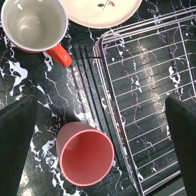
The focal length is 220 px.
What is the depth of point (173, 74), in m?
0.477
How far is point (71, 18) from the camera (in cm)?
38.5
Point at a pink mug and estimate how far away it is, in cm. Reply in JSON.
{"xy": [86, 154], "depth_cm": 36.5}
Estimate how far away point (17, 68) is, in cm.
36.6
